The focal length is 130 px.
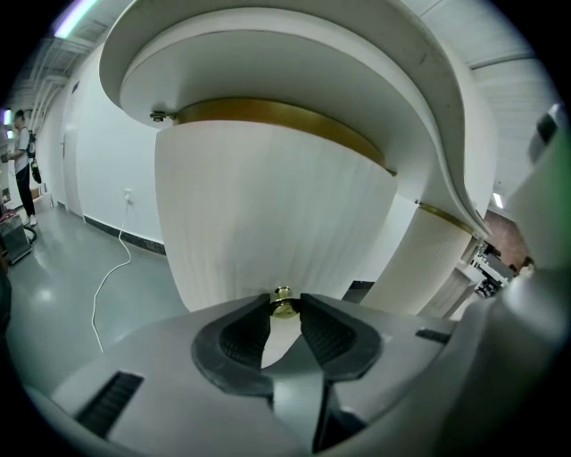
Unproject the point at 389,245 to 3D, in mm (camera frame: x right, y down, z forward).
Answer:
(689, 111, 753)

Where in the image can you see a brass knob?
(283, 303)

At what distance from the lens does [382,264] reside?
83.7cm

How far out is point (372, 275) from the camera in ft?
2.92

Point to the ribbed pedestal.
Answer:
(268, 214)

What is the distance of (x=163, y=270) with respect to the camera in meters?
0.73

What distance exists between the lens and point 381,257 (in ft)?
2.65

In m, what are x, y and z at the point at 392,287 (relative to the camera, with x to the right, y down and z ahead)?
(0.509, 0.284, 0.508)

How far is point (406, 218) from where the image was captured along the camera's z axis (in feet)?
2.10

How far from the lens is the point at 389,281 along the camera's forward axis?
1.754 feet

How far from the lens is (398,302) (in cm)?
45.4

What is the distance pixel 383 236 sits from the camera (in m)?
0.73
